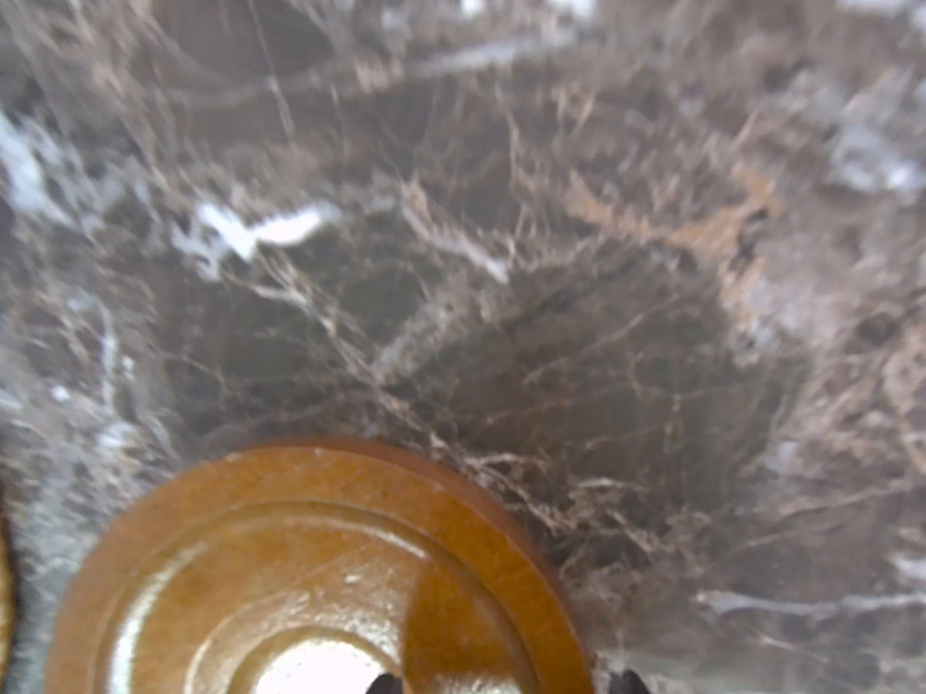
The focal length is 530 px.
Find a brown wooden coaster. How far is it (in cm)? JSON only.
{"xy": [323, 563], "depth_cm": 9.5}
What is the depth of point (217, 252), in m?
0.102
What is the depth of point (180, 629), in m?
0.099
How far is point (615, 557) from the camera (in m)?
0.104
